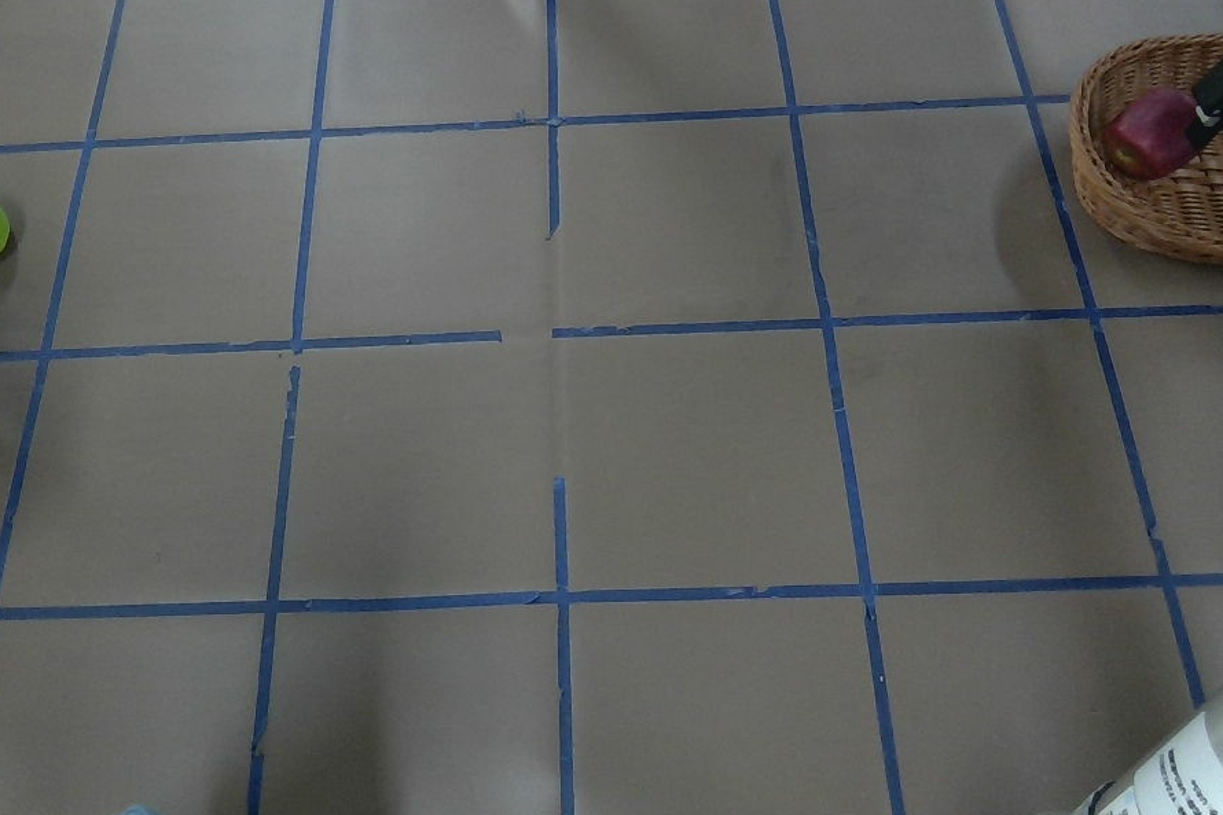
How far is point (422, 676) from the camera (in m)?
0.77
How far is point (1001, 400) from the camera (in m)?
0.83
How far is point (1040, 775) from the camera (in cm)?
71.5
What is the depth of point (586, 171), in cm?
95.4
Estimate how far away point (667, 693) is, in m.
0.75
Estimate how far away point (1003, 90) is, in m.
0.97
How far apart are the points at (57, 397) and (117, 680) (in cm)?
26.8
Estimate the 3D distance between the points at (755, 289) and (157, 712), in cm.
62.7
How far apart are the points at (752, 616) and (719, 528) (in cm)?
7.5
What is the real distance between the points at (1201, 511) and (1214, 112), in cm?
32.1
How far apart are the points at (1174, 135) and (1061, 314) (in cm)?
17.8
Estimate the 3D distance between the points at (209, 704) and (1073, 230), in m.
0.87
